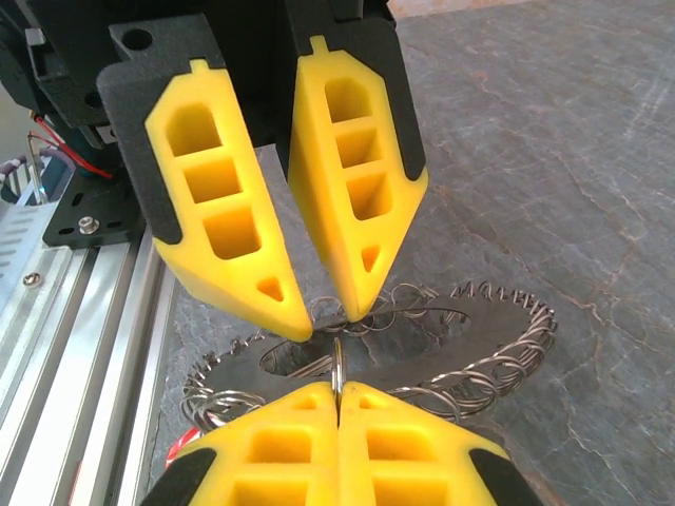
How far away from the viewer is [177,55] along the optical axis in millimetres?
90

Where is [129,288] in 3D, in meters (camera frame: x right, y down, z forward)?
(-0.140, 0.025, 0.270)

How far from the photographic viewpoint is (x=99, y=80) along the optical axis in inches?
3.30

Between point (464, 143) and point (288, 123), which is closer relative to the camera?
point (288, 123)

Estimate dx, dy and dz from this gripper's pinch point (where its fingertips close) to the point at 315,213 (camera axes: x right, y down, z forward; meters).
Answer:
(-0.008, -0.045, 0.023)

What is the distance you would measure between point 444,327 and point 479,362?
0.121m

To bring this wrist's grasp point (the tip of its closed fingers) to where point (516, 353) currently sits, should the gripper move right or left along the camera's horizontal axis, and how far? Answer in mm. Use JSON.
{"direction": "right", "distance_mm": 49}

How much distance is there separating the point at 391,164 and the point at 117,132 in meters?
0.061

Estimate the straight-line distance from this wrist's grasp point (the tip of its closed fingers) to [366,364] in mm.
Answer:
129

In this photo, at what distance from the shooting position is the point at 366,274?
0.099 m

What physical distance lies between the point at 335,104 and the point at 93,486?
0.676 feet

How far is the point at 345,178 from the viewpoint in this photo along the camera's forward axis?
98 millimetres

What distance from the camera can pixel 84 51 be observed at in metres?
0.095

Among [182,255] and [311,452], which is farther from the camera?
[182,255]

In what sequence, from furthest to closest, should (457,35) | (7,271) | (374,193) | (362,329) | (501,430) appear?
(457,35) → (7,271) → (362,329) → (501,430) → (374,193)

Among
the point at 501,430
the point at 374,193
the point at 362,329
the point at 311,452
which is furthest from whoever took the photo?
the point at 362,329

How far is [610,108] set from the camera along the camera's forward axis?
35.8cm

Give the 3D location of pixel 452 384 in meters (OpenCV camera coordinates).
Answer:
(0.029, 0.035, 0.108)

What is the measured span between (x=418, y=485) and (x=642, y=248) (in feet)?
0.880

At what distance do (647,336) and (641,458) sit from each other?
0.216 feet

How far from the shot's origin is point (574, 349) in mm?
216

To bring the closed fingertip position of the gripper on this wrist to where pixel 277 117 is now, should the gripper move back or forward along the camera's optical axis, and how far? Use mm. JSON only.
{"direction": "forward", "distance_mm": 39}

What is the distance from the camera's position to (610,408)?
0.641 ft

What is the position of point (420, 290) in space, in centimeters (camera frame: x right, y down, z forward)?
(4.5, 2.3, 23.6)

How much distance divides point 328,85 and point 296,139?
0.85 inches

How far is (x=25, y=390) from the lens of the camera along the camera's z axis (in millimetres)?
226

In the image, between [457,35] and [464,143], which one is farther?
[457,35]
